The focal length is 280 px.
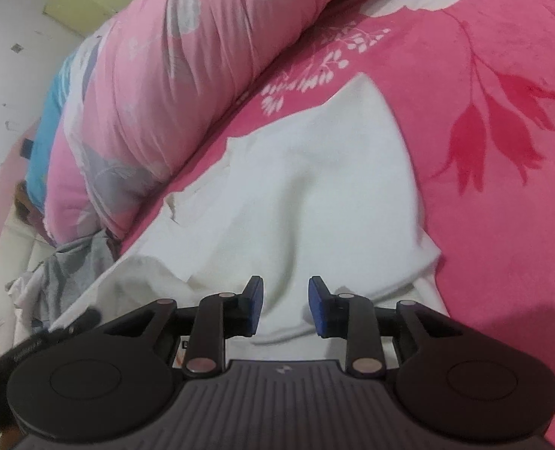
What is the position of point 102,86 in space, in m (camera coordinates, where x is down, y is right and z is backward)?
(-0.274, -0.343, -0.426)

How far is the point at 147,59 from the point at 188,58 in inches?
2.86

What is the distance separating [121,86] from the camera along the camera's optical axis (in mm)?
403

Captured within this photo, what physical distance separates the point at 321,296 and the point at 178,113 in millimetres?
430

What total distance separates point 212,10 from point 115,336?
0.435 m

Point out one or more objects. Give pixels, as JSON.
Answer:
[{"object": "pink bedsheet", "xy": [505, 210]}]

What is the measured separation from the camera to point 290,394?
5.0 cm

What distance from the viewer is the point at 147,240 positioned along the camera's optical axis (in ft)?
1.580

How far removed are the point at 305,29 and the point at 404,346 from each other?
0.491m

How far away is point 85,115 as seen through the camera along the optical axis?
0.452 meters

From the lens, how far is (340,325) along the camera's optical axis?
0.320 feet

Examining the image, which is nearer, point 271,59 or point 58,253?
point 271,59

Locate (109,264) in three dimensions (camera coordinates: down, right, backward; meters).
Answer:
(0.094, -0.413, -0.599)

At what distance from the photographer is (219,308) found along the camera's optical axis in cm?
8.9

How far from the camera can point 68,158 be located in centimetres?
48.0

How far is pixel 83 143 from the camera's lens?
1.505 feet

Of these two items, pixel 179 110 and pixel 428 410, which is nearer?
pixel 428 410

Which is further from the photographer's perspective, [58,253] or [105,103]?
[58,253]
